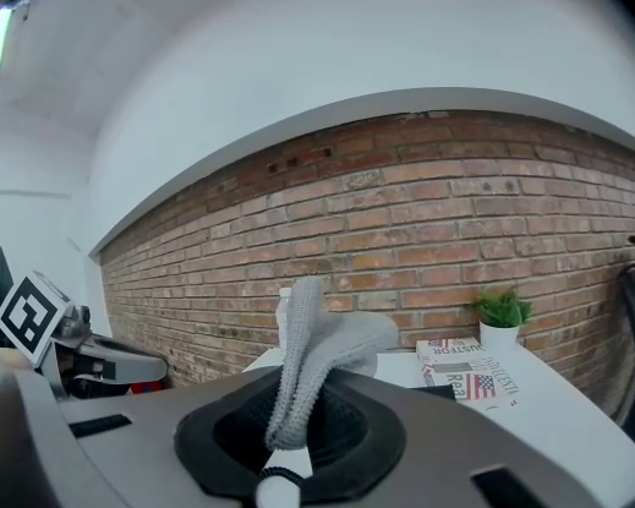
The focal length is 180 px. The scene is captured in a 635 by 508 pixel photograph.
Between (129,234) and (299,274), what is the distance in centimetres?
138.8

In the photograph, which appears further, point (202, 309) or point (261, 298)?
point (202, 309)

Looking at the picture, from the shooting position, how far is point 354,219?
0.538 metres

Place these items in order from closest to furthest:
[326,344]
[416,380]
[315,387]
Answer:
[315,387] < [326,344] < [416,380]

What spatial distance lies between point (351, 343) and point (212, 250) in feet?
2.478

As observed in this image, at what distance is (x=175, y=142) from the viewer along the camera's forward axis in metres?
0.576

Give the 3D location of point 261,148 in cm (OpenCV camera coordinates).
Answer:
(-18.2, -36.1, 57.3)

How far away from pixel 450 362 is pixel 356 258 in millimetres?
357

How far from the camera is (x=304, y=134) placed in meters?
0.537

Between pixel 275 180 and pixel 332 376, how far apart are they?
0.637 metres

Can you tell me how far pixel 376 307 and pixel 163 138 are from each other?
3.602ft

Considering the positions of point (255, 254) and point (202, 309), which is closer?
point (255, 254)

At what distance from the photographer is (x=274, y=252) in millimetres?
606

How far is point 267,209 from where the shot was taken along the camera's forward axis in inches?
24.38

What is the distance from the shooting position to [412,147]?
0.492 meters

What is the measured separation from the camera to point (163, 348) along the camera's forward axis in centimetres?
83.0

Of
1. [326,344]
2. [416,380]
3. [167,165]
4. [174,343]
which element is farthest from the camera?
[174,343]

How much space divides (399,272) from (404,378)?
0.899 ft

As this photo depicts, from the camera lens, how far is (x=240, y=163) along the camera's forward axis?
658 mm

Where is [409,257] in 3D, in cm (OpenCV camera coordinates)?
(25.3, 0.7, 49.3)

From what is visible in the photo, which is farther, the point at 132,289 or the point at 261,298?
the point at 132,289

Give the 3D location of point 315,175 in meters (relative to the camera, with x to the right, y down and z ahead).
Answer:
(-0.005, -0.249, 0.574)

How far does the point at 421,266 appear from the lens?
19.02 inches
